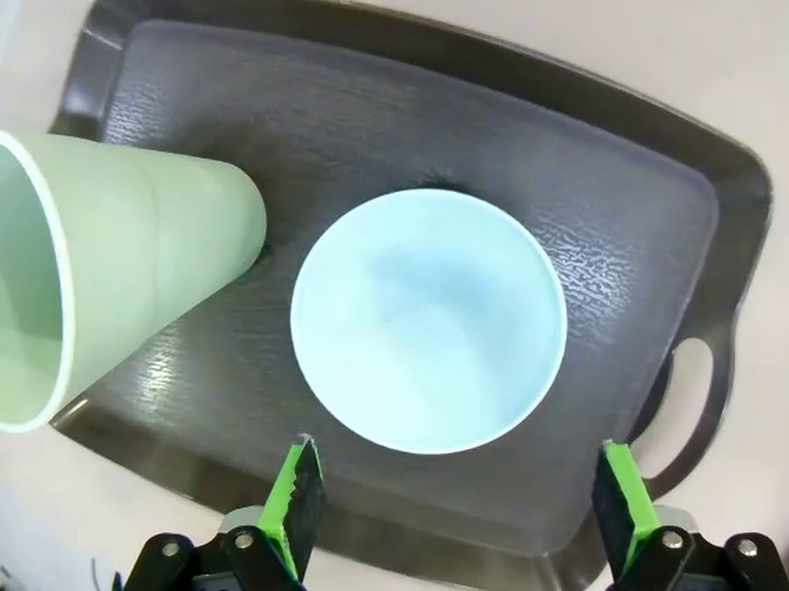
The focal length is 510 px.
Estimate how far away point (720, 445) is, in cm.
27.9
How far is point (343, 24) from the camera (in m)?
0.209
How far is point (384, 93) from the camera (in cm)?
23.1
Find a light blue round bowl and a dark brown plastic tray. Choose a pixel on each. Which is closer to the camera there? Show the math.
Light blue round bowl: at (430, 316), depth: about 21.3 cm
Dark brown plastic tray: at (653, 221), depth: about 24.2 cm
Compare the depths: 21.3 < 24.2
Answer: light blue round bowl
